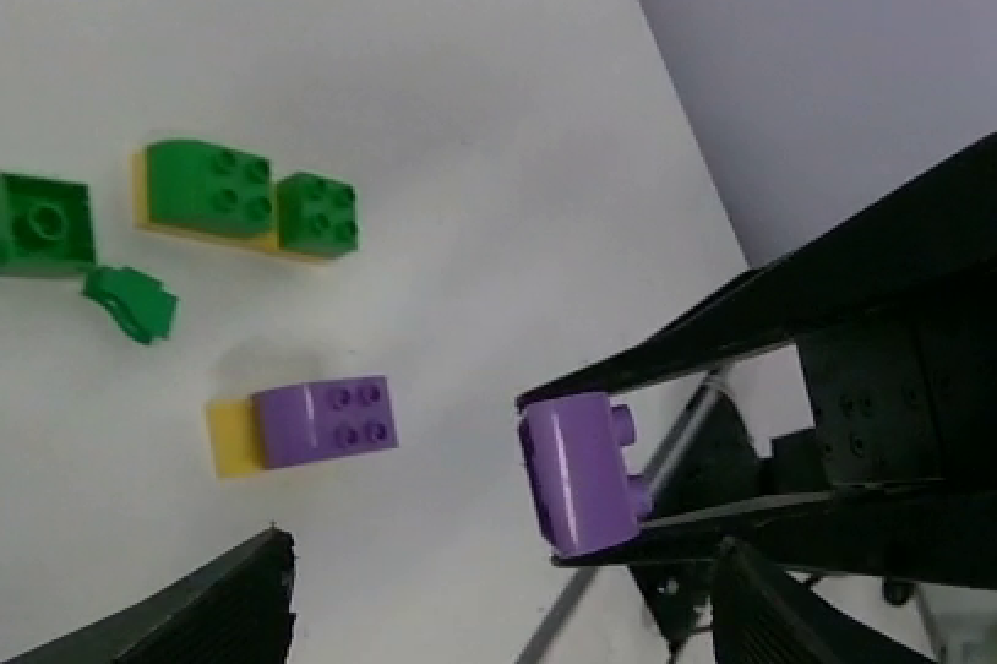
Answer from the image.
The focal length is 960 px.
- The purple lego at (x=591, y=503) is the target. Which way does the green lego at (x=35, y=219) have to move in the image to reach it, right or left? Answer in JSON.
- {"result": "right"}
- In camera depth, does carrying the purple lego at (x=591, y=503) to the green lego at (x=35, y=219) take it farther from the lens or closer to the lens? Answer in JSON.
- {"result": "farther"}
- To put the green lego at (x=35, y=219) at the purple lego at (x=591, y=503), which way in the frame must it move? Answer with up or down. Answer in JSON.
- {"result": "down"}
